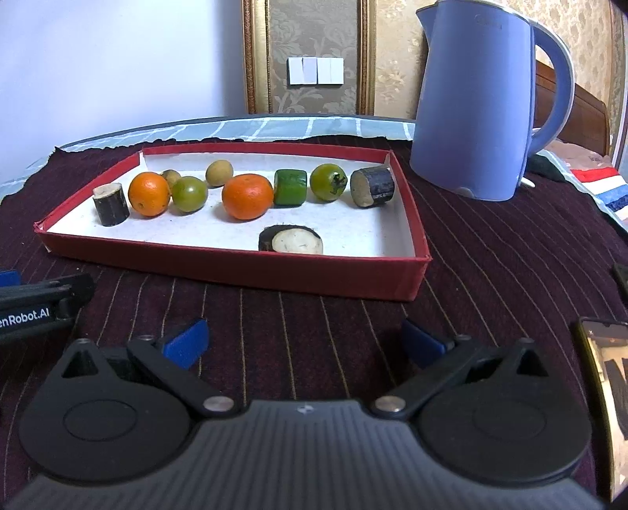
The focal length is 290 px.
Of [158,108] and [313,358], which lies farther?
[158,108]

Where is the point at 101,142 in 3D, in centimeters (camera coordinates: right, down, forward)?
(-52.9, -27.7, 58.4)

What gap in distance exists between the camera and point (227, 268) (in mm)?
169

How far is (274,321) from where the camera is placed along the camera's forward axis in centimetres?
16.1

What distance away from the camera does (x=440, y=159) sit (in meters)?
0.29

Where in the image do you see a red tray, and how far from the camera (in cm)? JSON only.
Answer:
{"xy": [235, 269], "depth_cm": 16.8}

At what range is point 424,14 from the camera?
0.24 metres

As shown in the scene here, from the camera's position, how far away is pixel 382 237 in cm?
22.1

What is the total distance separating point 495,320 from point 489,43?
0.27 m

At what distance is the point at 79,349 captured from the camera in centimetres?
6.5

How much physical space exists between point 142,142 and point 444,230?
0.57 m

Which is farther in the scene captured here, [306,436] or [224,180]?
[224,180]

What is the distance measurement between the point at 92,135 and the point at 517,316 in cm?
121.7

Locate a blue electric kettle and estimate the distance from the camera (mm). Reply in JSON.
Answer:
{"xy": [482, 102], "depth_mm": 233}

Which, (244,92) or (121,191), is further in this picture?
(244,92)

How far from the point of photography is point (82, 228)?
0.24 meters

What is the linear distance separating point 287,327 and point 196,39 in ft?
3.18

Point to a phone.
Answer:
[606, 377]

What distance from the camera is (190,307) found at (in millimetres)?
168

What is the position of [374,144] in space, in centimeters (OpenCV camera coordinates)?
(9.9, -15.2, 39.8)
